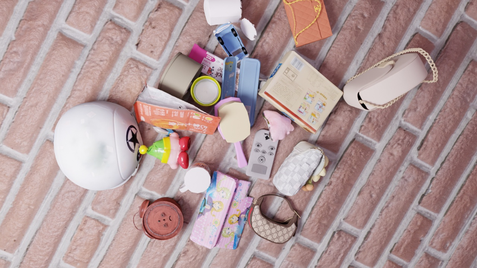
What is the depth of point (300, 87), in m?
0.981
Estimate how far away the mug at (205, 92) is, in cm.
97.7
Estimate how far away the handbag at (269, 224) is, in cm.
106.1
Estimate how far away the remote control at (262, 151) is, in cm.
105.3
